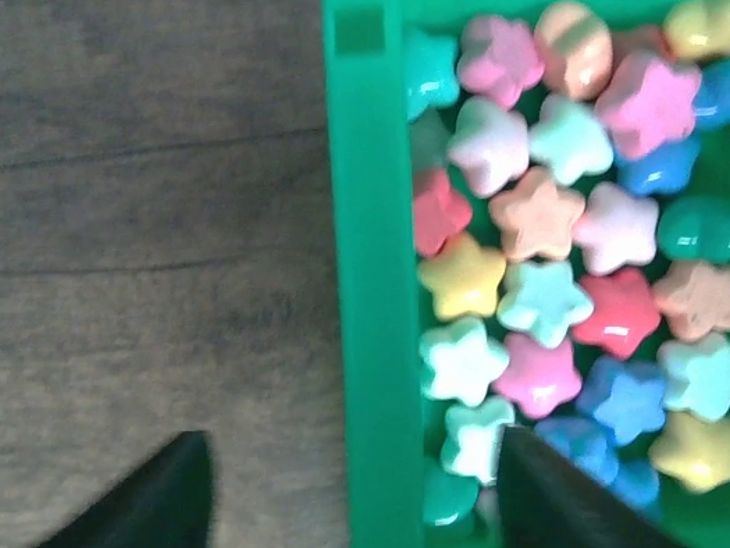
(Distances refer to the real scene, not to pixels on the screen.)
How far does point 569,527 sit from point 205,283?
0.115 m

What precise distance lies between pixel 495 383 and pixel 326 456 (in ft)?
0.174

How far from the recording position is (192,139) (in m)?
0.147

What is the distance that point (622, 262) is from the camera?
143mm

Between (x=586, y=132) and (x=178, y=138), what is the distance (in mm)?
106

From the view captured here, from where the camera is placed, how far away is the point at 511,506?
3.05 inches

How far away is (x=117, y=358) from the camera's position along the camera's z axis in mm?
151

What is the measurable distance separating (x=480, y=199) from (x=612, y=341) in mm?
51

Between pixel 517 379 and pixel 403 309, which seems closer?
pixel 403 309

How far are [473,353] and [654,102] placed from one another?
0.074 meters

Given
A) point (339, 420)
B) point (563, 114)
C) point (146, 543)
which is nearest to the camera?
point (146, 543)

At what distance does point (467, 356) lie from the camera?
0.457ft

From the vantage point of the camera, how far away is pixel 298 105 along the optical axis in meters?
0.147

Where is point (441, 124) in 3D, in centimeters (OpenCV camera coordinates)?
(1.9, -3.8, 13.9)

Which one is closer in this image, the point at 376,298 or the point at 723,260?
the point at 376,298

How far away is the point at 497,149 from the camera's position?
134mm

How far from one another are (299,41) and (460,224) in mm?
66

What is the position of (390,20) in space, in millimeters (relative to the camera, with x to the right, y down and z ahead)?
(3, -34, 71)

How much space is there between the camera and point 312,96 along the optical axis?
0.147m

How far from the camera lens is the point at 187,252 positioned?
14.9cm

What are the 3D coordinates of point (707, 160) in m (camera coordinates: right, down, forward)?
(0.090, -0.030, 0.144)

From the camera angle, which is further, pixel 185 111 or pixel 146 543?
pixel 185 111

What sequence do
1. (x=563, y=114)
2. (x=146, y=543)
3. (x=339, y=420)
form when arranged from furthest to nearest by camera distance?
(x=339, y=420) → (x=563, y=114) → (x=146, y=543)
